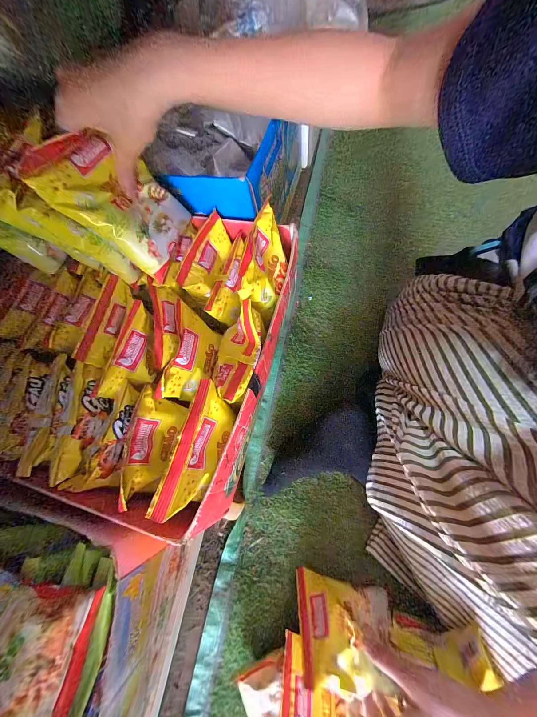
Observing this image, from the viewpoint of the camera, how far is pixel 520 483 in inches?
5.41

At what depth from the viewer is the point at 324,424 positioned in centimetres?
47.5

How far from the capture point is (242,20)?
0.361 meters

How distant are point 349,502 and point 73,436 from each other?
414mm

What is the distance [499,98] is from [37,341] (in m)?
0.488

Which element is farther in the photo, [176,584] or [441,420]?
[176,584]

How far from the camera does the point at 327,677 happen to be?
30.0cm

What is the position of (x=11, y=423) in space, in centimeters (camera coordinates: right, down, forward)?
(-28.4, 7.2, 28.4)

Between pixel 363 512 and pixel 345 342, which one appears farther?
pixel 345 342

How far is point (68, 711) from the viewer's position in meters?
0.187

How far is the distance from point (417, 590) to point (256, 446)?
30.8cm

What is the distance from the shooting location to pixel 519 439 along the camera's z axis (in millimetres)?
146

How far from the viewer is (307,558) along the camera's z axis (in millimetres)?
413

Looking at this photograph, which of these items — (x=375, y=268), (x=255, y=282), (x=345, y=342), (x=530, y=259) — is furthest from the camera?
(x=375, y=268)

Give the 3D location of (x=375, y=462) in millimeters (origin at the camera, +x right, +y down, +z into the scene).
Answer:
(146, 142, 348)

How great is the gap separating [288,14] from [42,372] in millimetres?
639

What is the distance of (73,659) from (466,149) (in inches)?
19.41

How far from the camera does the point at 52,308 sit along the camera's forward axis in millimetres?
322

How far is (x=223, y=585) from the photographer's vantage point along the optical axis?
16.06 inches

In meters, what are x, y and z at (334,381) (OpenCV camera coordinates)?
(0.128, 0.045, 0.491)

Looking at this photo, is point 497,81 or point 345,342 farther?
point 345,342

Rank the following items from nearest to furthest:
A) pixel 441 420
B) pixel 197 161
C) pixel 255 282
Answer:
pixel 441 420 < pixel 255 282 < pixel 197 161

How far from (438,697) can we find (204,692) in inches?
12.73
